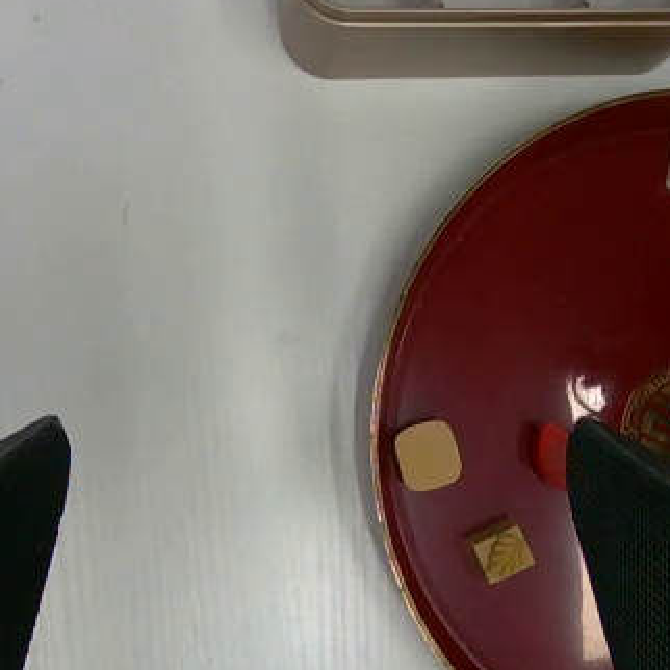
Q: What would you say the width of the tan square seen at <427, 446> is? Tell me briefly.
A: About 1.0 in, judging by the image.
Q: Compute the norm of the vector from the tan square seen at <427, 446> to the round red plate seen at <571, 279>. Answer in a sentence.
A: They're about 3.9 in apart.
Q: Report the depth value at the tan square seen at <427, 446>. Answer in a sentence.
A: It's roughly 13.3 in from the lens.
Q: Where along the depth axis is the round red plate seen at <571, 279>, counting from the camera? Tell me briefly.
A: About 14.2 in from the camera.
